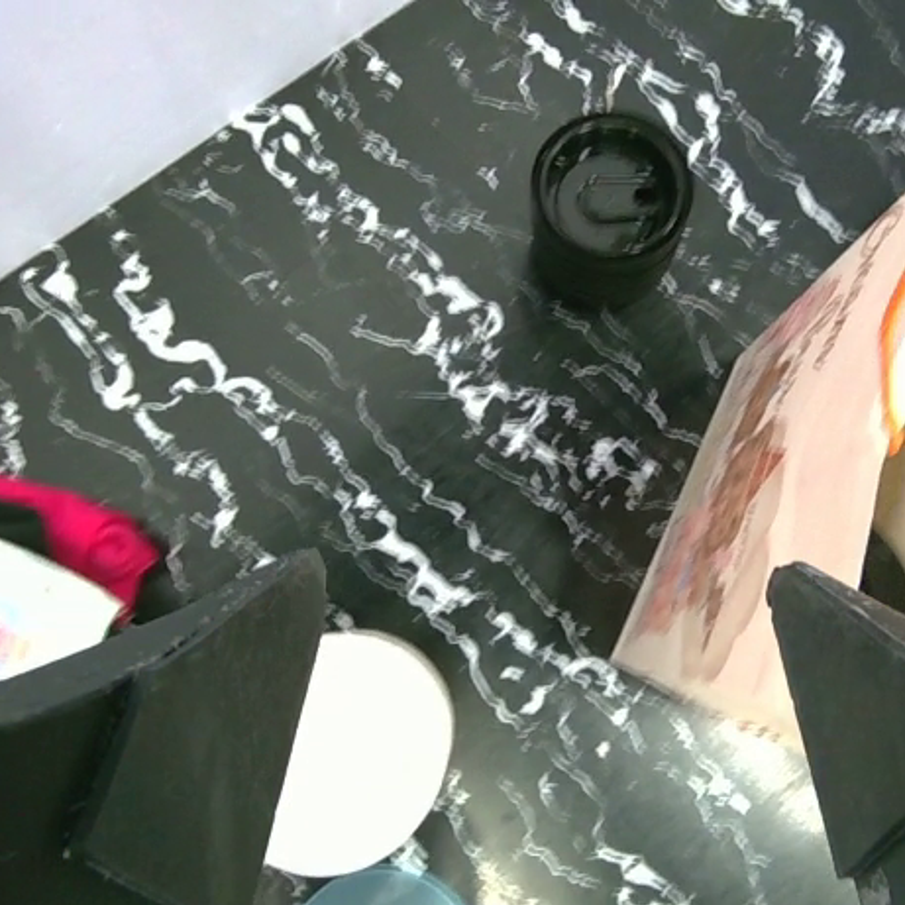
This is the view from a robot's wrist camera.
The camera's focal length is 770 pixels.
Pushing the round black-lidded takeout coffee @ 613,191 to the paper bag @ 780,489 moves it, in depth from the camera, closer
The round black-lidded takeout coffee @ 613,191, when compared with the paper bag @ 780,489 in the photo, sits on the left.
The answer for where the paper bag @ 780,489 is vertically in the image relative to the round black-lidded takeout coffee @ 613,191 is down.
